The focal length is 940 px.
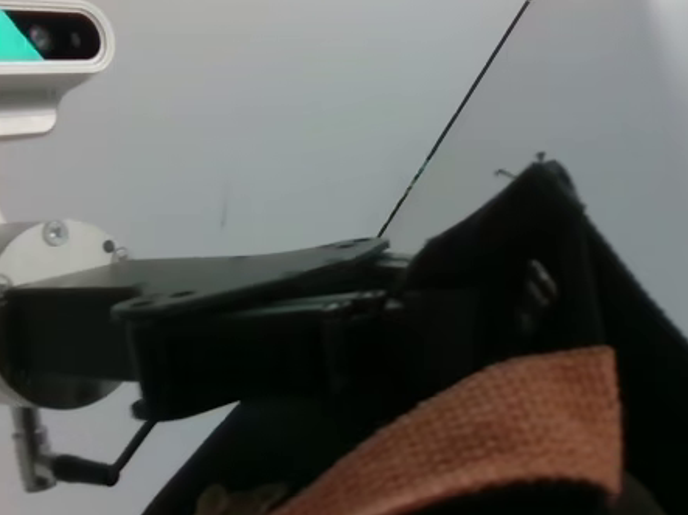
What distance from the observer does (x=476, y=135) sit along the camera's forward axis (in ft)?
3.063

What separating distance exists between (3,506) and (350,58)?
1.605 ft

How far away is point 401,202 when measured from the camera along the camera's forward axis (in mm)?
941

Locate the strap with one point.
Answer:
[476, 442]

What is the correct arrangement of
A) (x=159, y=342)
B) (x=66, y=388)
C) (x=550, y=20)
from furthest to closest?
1. (x=550, y=20)
2. (x=66, y=388)
3. (x=159, y=342)

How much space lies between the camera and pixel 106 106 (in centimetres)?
76.4

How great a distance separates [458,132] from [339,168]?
13.3 centimetres

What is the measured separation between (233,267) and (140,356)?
0.121 ft

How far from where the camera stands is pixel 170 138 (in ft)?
2.620

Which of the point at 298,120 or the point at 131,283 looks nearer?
the point at 131,283

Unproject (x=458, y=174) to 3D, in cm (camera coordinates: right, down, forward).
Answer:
(11.4, -8.2, 92.6)

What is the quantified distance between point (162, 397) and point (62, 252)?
89 millimetres

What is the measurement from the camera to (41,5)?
0.292m

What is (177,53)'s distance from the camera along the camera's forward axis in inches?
31.31

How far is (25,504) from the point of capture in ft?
2.528

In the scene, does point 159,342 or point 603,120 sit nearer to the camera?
point 159,342

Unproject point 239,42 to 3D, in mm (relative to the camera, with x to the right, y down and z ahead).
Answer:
(-89, -186, 827)

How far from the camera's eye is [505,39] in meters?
0.981
